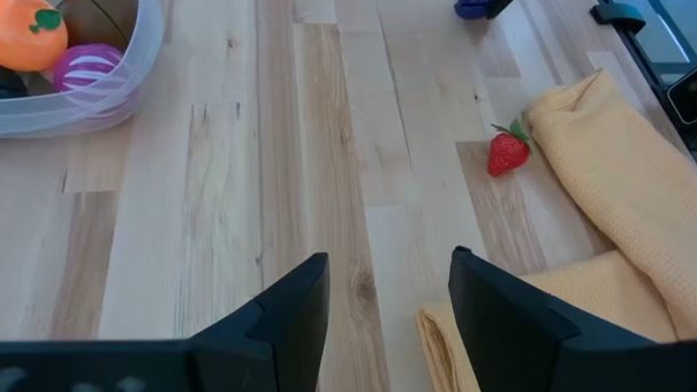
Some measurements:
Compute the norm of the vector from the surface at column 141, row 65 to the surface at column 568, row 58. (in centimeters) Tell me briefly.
About 40.2 centimeters.
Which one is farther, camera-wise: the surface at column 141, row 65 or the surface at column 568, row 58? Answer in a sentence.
That would be the surface at column 568, row 58.
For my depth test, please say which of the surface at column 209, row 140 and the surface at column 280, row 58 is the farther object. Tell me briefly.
The surface at column 280, row 58.
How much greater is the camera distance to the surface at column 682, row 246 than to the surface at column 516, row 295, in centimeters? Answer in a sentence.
The surface at column 682, row 246 sits 19.6 centimeters further back.
